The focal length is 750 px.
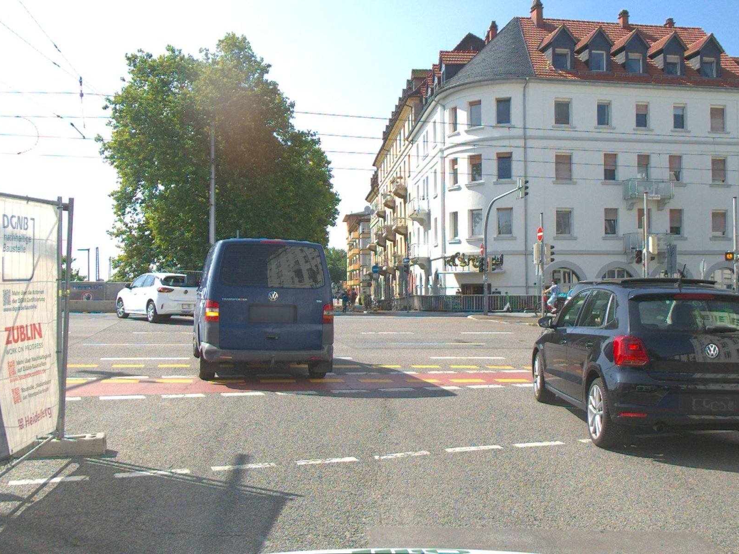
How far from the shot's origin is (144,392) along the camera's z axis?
927cm

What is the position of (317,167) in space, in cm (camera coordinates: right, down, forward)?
(-398, -798, 5703)

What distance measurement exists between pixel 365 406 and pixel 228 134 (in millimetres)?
37480

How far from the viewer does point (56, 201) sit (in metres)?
5.92

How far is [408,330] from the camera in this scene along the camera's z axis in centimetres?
2120

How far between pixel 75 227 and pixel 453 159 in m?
45.7

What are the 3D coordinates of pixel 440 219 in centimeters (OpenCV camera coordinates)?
(495, -386, 5187)

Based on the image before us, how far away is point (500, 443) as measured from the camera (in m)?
6.90

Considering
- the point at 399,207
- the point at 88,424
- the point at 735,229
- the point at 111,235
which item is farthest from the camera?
the point at 399,207

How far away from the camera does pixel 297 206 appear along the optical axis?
4682 centimetres

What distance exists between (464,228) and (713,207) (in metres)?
17.0

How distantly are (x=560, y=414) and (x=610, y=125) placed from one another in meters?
44.3

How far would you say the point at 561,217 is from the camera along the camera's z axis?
48.6 m

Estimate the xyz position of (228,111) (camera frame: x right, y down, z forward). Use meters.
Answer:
(-8.05, -9.01, 42.54)

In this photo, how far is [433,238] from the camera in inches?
2169

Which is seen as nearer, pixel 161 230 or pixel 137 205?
pixel 161 230

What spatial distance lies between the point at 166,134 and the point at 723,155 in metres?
36.6

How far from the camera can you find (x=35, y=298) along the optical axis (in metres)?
5.59

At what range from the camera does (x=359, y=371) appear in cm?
1192

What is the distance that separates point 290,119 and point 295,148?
6.27m

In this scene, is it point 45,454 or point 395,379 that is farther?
point 395,379

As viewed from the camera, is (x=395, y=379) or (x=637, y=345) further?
(x=395, y=379)

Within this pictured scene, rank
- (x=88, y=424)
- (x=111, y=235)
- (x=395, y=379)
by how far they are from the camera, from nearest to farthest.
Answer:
(x=88, y=424), (x=395, y=379), (x=111, y=235)
